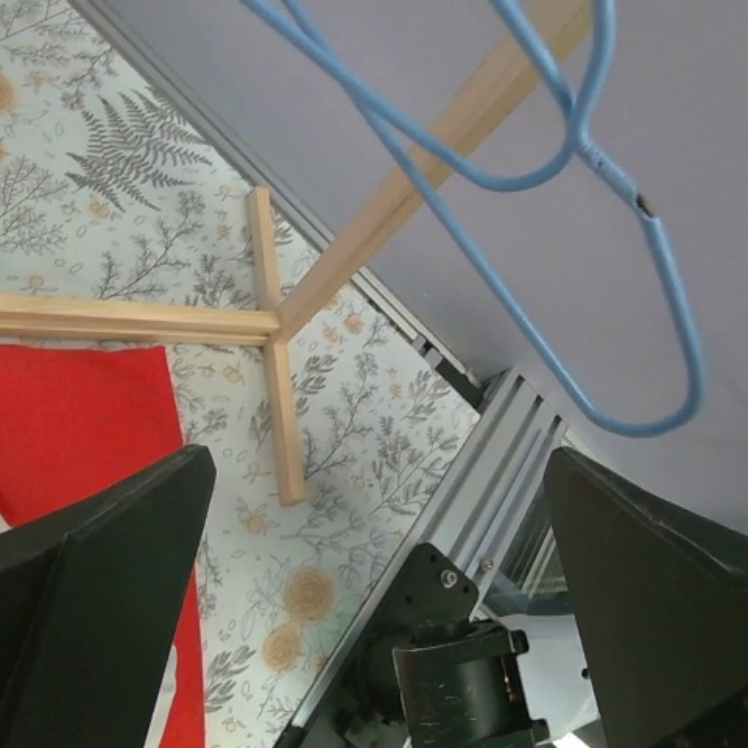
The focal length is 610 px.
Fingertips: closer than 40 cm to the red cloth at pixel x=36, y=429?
Yes.
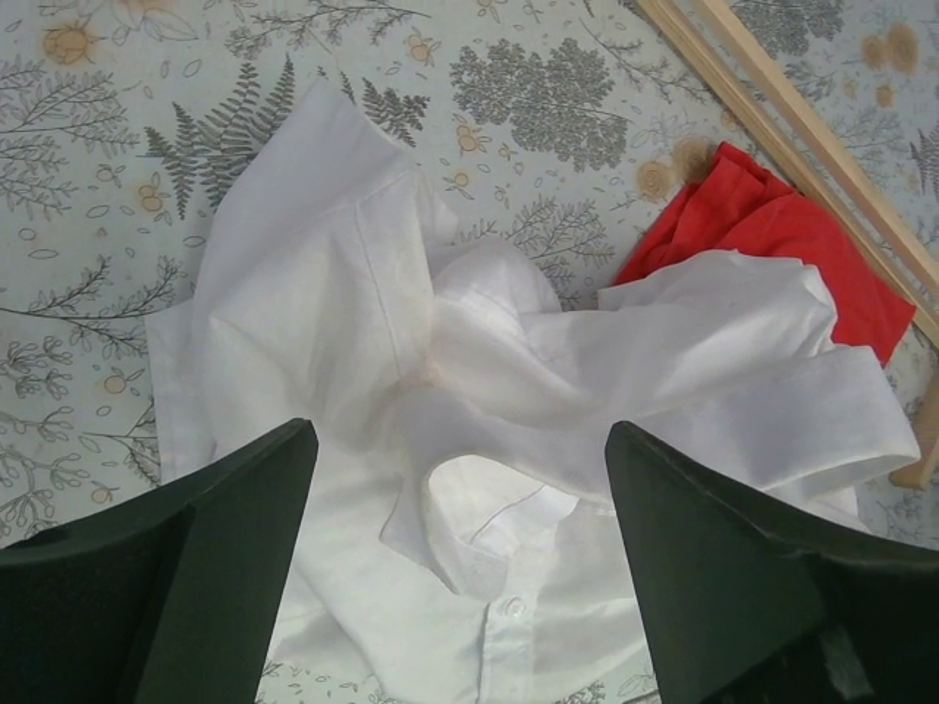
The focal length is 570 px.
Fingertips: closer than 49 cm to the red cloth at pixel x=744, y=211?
Yes.
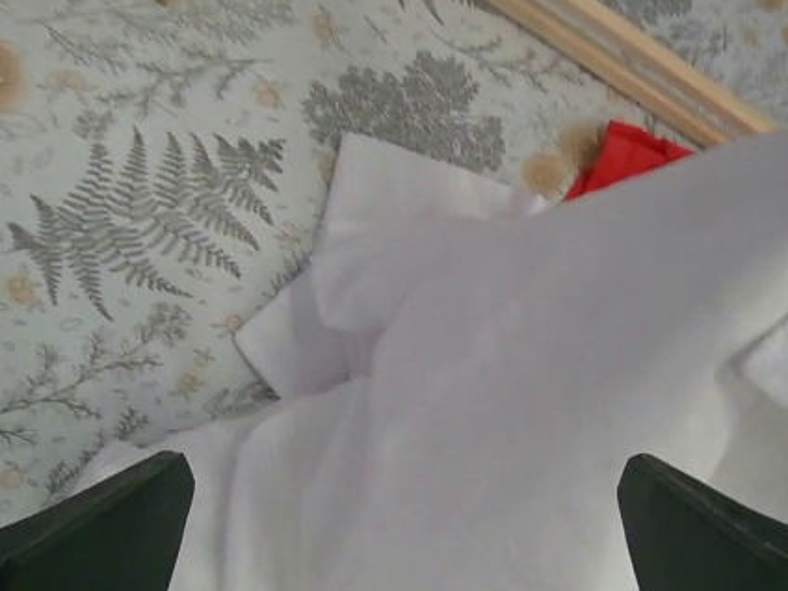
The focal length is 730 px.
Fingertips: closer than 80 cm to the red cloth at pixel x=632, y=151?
Yes.
